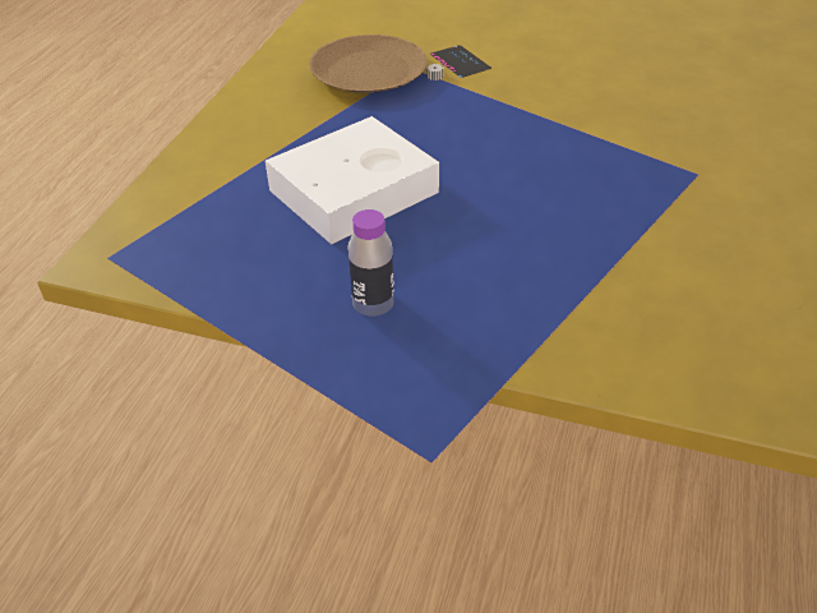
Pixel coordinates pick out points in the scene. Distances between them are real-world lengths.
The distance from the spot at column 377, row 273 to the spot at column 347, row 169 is 0.200 metres.
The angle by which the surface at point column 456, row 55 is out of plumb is 90°.
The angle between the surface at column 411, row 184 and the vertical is 0°.
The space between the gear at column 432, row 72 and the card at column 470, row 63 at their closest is 0.017 metres.
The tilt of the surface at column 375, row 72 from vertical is 90°.
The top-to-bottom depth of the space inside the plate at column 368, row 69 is 0.013 metres.
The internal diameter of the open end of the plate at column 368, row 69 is 0.159 metres.
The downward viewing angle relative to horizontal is 43°.
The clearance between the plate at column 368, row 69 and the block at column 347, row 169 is 0.108 metres.
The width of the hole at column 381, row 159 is 0.050 metres.
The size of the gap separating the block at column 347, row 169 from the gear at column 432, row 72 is 0.184 metres.
